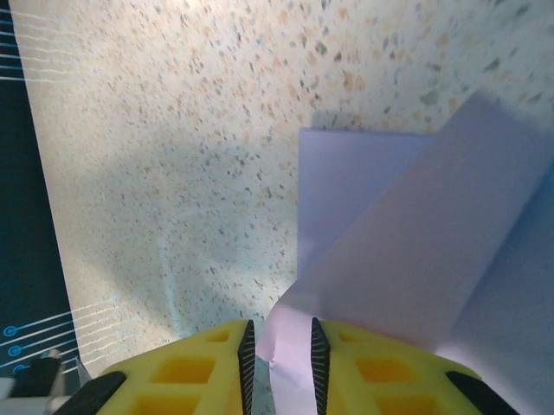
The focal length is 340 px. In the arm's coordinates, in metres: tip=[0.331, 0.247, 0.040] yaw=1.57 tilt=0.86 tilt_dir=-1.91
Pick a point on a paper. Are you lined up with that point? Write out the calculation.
Paper: at (396, 276)
Where the gripper would land if lowered straight down: (342, 305)
Offset right in the picture: about 0.018 m
Offset up in the picture: about 0.016 m
Picture right, in the arm's axes = (cos(yaw), sin(yaw)) = (cos(1.57), sin(1.57)) = (0.001, 1.000)
Picture up, in the arm's axes = (-sin(yaw), cos(yaw)) = (-1.000, 0.001)
Move = offset right * picture right + offset up * picture up = 0.018 * (0.001, 1.000) + 0.016 * (-1.000, 0.001) = (-0.016, 0.018) m
Target = tip + move = (0.331, 0.247) + (-0.016, 0.018) = (0.315, 0.265) m
Length of the move = sqrt((-0.016)^2 + 0.018^2) = 0.024 m
Lined up (within 0.02 m)? 0.024 >= 0.02, so no
